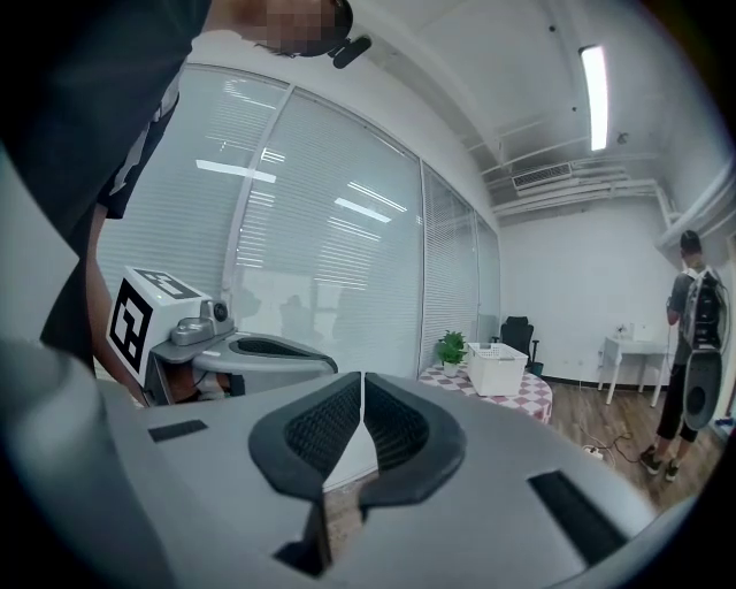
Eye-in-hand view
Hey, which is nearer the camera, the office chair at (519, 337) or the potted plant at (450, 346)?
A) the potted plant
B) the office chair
A)
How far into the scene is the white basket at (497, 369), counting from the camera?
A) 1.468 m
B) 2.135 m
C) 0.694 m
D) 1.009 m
C)
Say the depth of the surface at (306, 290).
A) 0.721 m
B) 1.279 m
A)
